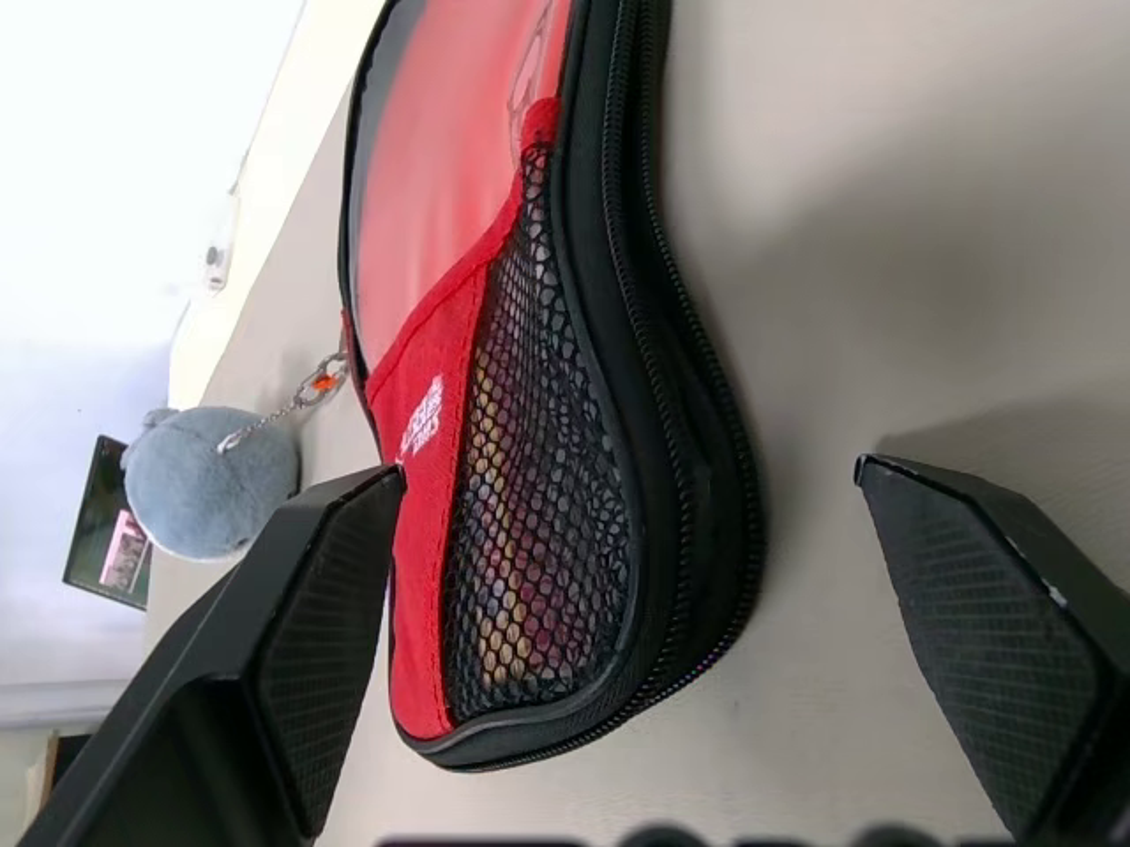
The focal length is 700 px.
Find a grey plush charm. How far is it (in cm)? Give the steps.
Pixel: (202, 498)
Edges: (126, 483), (297, 483)
Size in pixels = 297 − 126 = 171 px
Real size ≈ 8.1 cm
Distance from the camera = focal length × real size / size in pixels = 700 × 8.1 / 171 = 33.2 cm
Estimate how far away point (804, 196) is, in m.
0.116
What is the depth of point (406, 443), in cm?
18.4
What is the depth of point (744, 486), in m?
0.105
